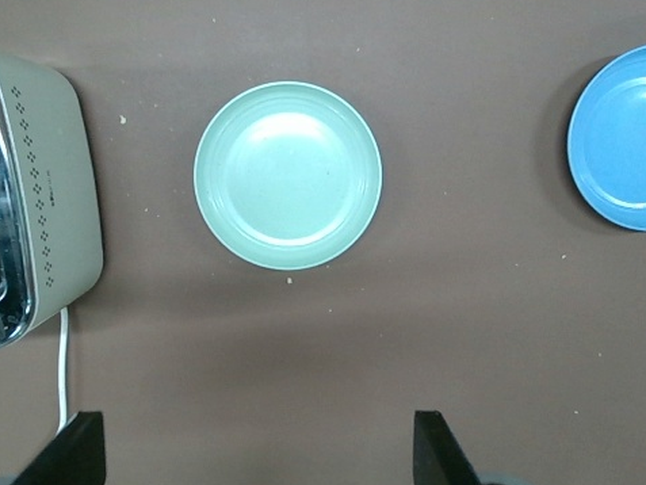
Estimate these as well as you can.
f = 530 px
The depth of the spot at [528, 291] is 618 mm.
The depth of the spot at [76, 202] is 496 mm.
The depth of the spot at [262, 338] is 607 mm.
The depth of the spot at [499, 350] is 629 mm.
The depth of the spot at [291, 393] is 621 mm.
